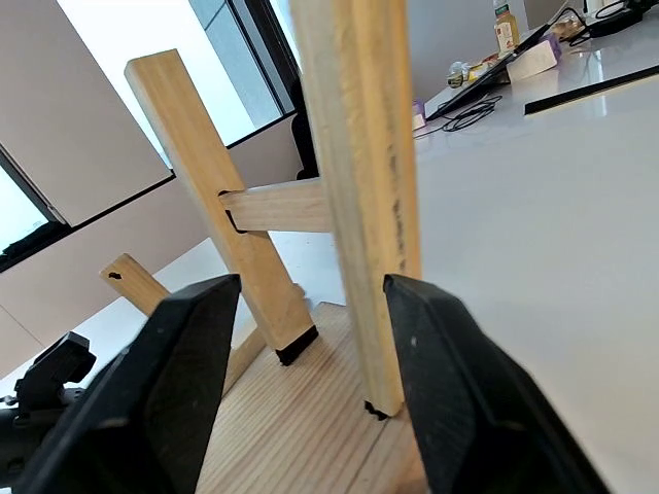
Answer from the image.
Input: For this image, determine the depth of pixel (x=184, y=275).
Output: 665 millimetres.
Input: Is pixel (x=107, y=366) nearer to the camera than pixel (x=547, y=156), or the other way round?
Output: Pixel (x=107, y=366).
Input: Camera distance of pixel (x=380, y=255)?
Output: 120 millimetres.
